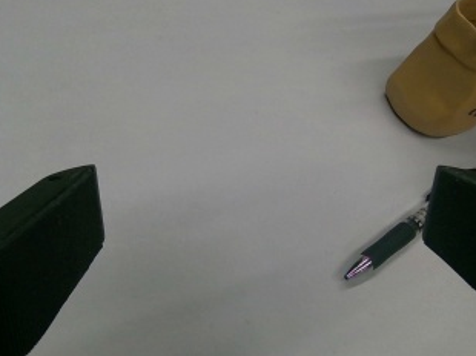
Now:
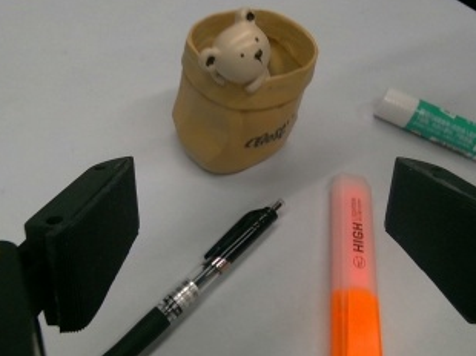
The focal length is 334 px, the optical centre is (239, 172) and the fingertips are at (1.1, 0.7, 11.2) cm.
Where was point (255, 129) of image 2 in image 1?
out of view
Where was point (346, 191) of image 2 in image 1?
out of view
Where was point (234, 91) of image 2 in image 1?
out of view
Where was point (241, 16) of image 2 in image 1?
out of view
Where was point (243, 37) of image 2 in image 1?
out of view
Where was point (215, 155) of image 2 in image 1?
[438, 117]
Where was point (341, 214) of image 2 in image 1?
out of view
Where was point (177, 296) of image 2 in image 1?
[420, 218]
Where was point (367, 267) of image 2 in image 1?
out of view
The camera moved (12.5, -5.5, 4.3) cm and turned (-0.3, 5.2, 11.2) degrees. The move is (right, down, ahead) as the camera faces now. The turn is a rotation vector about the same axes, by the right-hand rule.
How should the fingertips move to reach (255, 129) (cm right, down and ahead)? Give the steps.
Same point in image 1: out of view, so can't triangulate
Depth by eye ≈ 19.3 cm
Right of the camera = (x - centre x) × depth / focal length = (255 - 239) × 19.3 / 334 = 0.9 cm
Down from the camera = (y - centre y) × depth / focal length = (129 - 172) × 19.3 / 334 = -2.5 cm
From the fingertips = (right, down, depth) - fingertips = (0.9, -2.5, 19.3) - (1.1, 0.7, 11.2) = (-0.2, -3.2, 8.1) cm
If I closed now, would that point be between the fingertips? no
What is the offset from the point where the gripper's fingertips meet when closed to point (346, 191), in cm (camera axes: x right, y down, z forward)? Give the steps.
Same point in image 1: out of view, so can't triangulate
Depth by eye ≈ 21.3 cm
Right of the camera = (x - centre x) × depth / focal length = (346 - 239) × 21.3 / 334 = 6.8 cm
Down from the camera = (y - centre y) × depth / focal length = (191 - 172) × 21.3 / 334 = 1.2 cm
From the fingertips = (right, down, depth) - fingertips = (6.8, 1.2, 21.3) - (1.1, 0.7, 11.2) = (5.7, 0.5, 10.1) cm
If I closed now, would that point be between the fingertips? no
